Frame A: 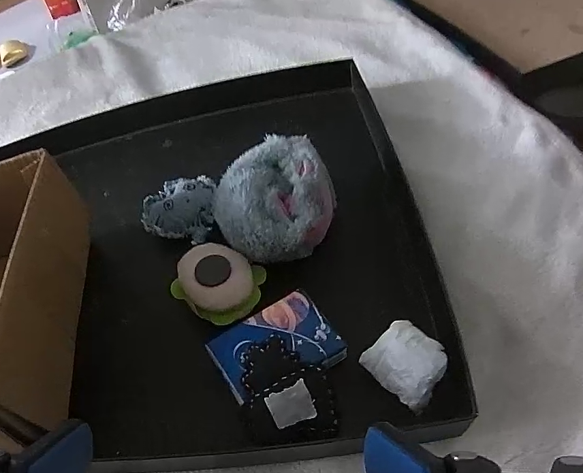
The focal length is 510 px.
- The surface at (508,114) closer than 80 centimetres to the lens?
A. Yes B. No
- A
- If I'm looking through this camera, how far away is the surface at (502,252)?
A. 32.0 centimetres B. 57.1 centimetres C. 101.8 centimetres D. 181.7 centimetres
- A
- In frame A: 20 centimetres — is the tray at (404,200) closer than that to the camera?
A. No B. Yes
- A
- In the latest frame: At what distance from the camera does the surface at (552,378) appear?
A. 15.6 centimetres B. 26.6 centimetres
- B
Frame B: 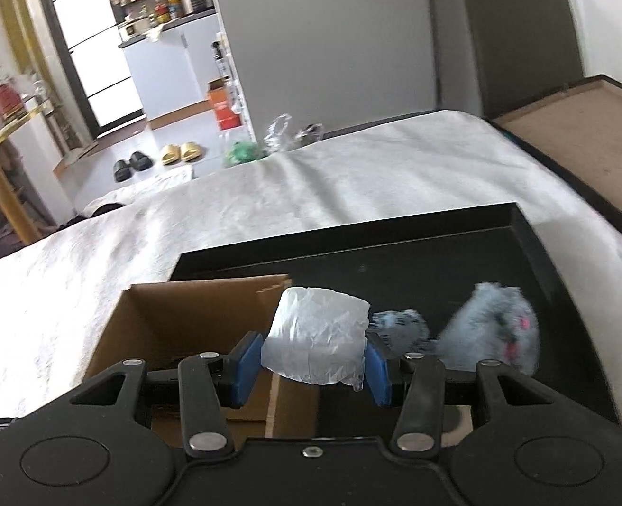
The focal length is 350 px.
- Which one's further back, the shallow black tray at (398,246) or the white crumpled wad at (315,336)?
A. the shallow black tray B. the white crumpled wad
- A
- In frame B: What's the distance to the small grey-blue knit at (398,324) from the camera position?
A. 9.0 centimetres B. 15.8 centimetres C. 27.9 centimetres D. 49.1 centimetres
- C
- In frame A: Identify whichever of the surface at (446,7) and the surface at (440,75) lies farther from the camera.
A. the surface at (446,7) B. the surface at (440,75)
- A
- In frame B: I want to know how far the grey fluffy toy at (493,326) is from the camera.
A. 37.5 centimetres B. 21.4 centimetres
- B
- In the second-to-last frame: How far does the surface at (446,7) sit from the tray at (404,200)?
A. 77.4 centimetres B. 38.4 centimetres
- B
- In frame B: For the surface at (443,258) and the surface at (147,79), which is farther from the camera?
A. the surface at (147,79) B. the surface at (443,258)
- A
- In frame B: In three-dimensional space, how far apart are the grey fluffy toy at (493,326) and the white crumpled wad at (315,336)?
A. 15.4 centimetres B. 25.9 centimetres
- A
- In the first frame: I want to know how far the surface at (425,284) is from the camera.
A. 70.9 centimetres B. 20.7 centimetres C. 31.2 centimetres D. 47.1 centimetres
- C
